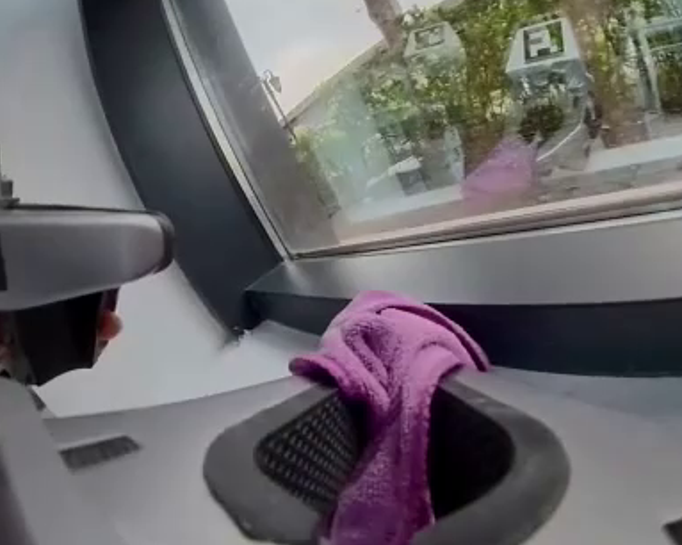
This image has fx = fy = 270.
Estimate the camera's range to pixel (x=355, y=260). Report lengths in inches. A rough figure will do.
10 in
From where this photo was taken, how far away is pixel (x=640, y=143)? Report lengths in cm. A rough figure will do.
9 cm
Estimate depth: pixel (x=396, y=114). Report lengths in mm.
200 mm
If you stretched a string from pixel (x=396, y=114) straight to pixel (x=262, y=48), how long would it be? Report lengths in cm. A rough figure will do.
19 cm
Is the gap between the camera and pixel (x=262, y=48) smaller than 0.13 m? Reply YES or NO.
NO
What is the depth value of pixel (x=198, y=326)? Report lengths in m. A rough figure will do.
0.35 m
